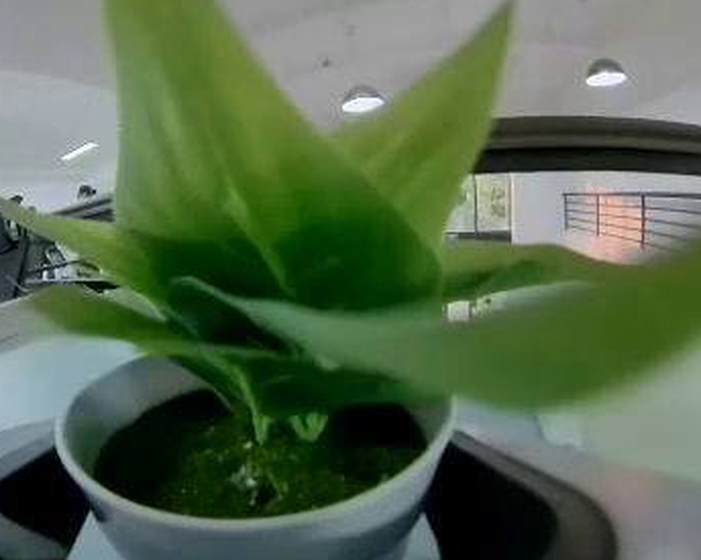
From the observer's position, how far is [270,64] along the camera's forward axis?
13.532ft

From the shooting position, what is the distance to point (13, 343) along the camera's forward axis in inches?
11.72

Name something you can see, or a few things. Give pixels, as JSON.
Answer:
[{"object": "pot", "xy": [257, 548]}]

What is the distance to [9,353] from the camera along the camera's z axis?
26.5cm

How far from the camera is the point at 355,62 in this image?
4458 mm

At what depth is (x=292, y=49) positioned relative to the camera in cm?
389.2

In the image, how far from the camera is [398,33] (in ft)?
12.544

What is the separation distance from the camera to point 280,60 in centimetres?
408.8

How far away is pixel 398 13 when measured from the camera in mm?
3379
